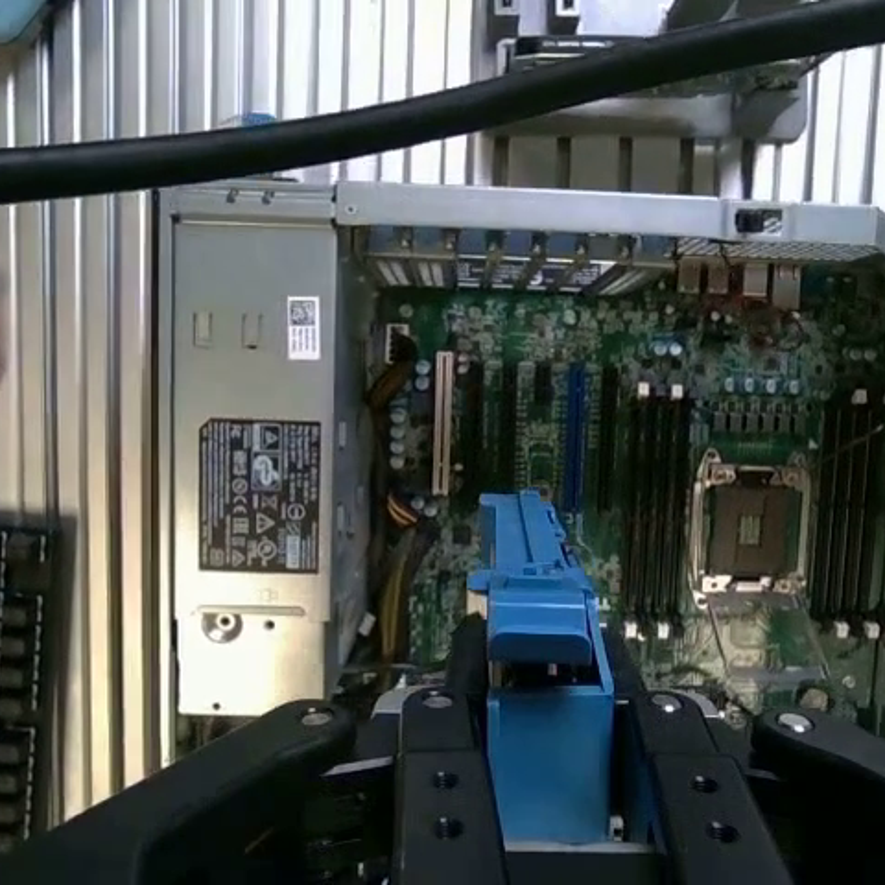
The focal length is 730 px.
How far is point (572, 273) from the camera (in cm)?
38.1
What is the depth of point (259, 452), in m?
0.301
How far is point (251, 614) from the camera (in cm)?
30.7
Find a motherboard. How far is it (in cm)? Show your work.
Location: (699, 423)
Edges: (386, 469), (880, 492)
Size in pixels = √((880 - 386)² + (492 - 469)²) = 495 px
Physical size ≈ 31.6 cm
Depth = focal length · physical size / size in pixels = 730 · 31.6 / 495 = 46.6 cm
